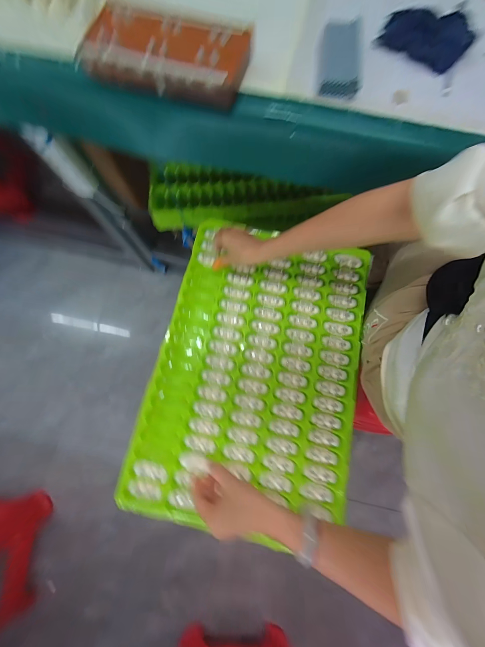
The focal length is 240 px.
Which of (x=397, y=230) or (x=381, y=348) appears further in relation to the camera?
(x=381, y=348)

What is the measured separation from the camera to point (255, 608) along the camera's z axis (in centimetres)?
92.8

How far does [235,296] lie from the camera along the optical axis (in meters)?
0.52

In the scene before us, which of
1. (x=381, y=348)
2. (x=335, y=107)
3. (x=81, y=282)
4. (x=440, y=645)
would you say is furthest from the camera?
(x=81, y=282)

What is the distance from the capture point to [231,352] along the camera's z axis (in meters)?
0.49

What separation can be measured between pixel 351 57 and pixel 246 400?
61.7 cm

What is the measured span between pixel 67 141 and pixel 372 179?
0.59 m

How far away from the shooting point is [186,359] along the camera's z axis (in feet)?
1.59

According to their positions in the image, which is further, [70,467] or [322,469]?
[70,467]

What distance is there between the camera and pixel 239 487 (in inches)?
13.49

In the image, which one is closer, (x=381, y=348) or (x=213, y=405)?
(x=381, y=348)

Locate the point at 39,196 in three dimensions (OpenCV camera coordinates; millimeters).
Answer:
(-1284, -801, 1458)

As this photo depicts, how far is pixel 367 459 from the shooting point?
3.246ft

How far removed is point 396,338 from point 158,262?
93.1cm

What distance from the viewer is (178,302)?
0.50 m

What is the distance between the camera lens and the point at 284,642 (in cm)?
86.0

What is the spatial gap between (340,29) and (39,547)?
177.1 centimetres

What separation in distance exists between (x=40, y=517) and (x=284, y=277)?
1.28 m

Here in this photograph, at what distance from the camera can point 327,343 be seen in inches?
19.53

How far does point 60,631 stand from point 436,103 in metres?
1.81

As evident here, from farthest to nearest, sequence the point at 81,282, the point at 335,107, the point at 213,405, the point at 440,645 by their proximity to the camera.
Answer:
the point at 81,282
the point at 213,405
the point at 335,107
the point at 440,645

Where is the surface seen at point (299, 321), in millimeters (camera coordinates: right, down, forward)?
(123, -4, 508)

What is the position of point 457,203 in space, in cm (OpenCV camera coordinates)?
(20.7, -11.6, 22.3)
